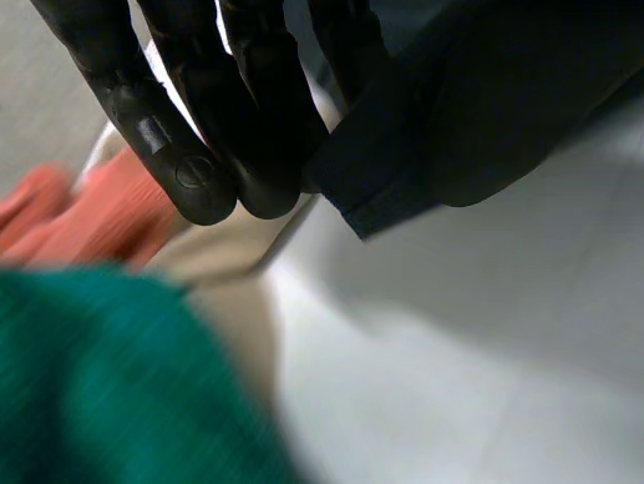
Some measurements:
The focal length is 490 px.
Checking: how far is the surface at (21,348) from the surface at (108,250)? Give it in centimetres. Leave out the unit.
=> 10.4
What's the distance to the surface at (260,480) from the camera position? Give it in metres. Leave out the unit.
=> 0.145
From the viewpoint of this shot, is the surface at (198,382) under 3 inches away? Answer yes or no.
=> No
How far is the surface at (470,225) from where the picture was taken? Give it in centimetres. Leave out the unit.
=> 16.1
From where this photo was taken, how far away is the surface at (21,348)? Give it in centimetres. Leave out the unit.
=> 14.1
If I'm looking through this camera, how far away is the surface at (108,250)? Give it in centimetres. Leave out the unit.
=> 24.0
